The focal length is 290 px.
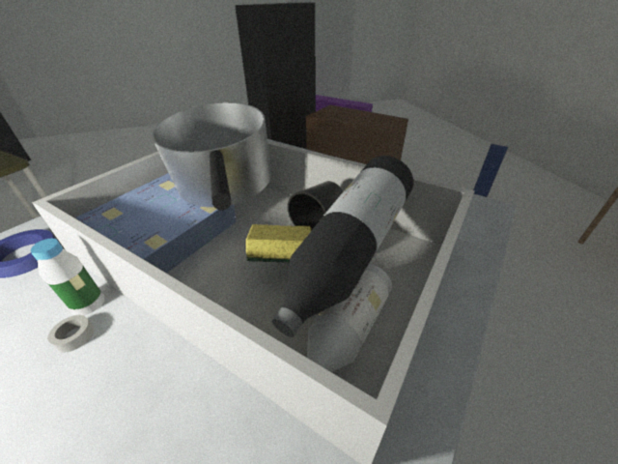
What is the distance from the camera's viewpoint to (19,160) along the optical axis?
4.846ft

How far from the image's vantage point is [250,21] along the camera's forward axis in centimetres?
157.3

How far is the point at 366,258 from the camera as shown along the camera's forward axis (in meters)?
0.367

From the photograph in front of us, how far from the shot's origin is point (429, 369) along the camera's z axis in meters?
0.377

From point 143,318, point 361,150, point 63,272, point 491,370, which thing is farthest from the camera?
point 361,150

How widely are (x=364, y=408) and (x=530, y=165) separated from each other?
281.0 cm

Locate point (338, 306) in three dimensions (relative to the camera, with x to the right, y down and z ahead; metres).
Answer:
(0.037, 0.094, 0.372)

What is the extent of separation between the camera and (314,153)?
612mm

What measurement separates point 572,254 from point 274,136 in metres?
1.822

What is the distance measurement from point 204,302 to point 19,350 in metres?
0.312

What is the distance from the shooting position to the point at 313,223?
540 mm

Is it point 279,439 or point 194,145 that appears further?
point 194,145

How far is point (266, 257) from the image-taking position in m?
0.453

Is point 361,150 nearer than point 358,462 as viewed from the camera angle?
No

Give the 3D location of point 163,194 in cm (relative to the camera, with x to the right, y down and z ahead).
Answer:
(-28.5, -7.3, 57.7)

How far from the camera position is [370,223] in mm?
380

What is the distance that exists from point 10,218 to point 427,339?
2.555 meters
